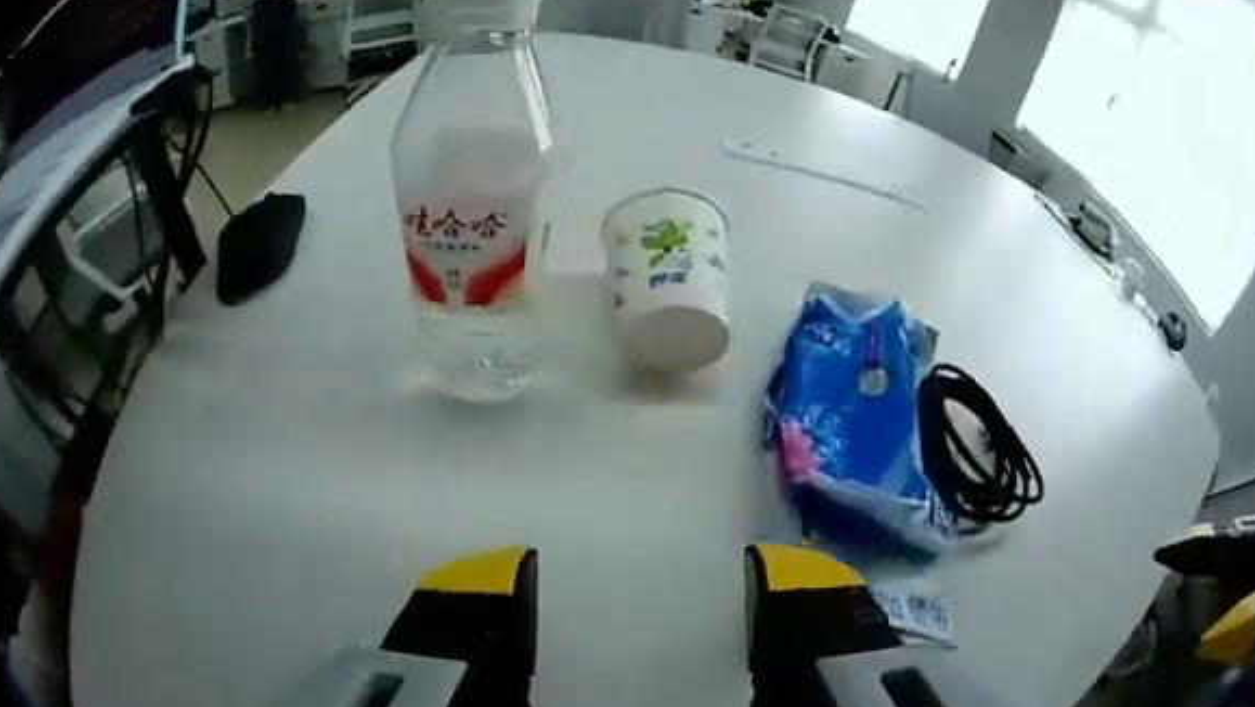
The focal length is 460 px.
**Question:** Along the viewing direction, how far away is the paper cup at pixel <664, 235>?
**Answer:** About 21.4 cm

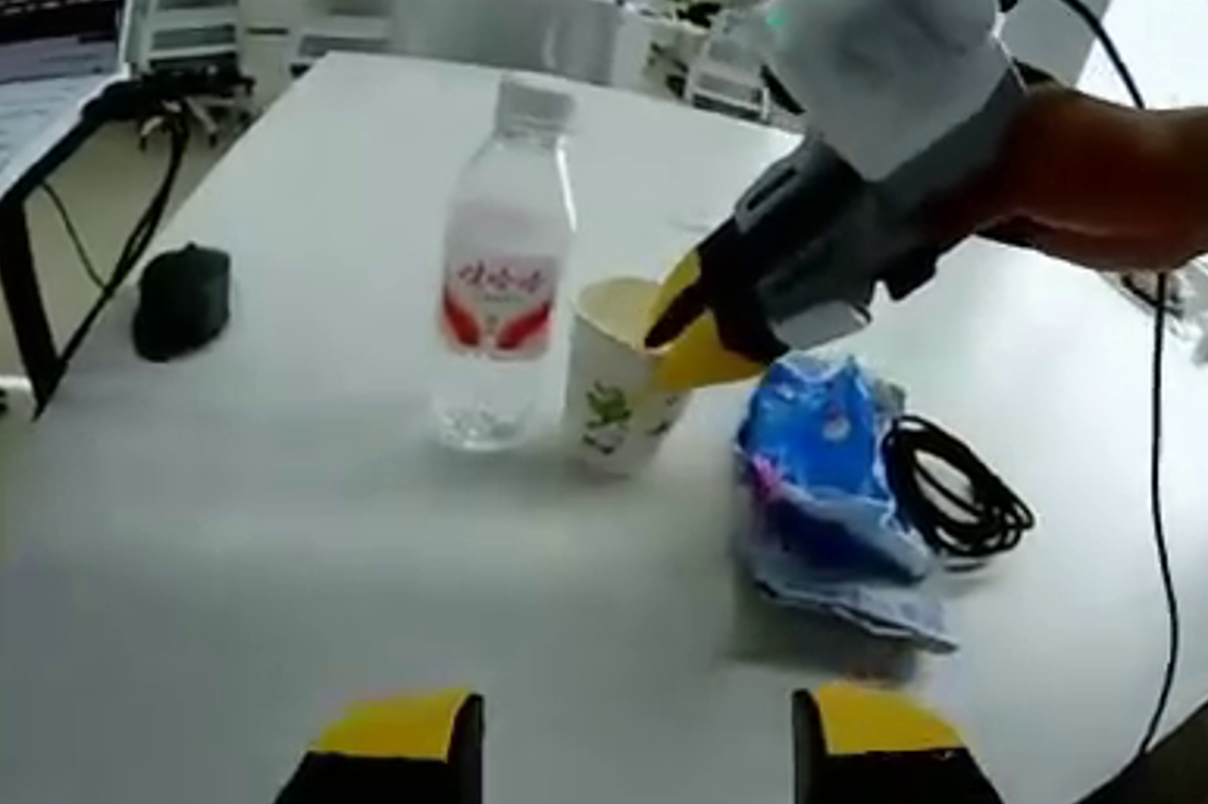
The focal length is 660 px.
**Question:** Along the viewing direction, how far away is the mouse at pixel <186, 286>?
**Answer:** About 30.0 cm

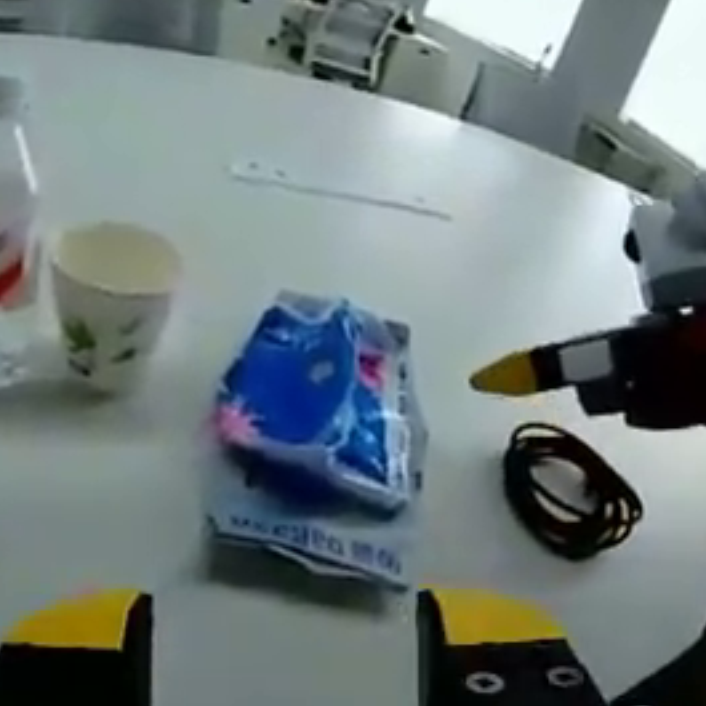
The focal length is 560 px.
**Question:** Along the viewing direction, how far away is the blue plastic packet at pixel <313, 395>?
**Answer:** About 32.3 cm

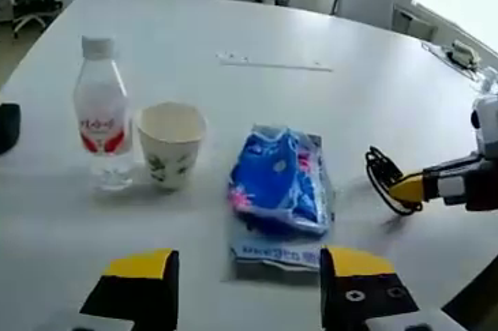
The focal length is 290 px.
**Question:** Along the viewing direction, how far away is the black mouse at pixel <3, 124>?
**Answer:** About 28.3 cm

